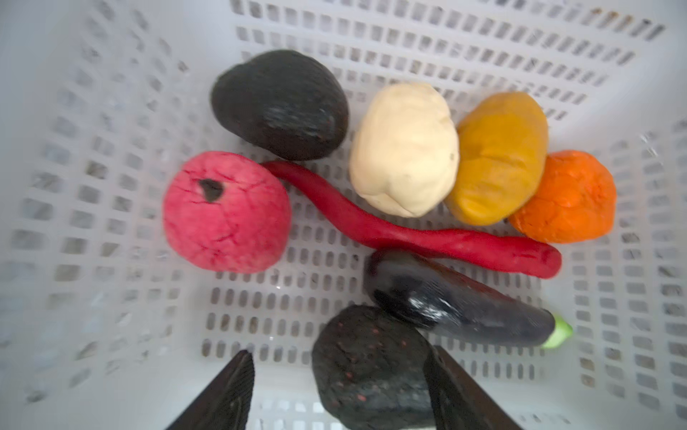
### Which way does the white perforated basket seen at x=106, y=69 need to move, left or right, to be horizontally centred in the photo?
Right

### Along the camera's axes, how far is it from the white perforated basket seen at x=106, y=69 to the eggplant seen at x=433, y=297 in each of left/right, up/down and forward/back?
Right: 14.7 centimeters, down: 9.8 centimeters, forward: 4.7 centimeters

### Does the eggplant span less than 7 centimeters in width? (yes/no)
Yes

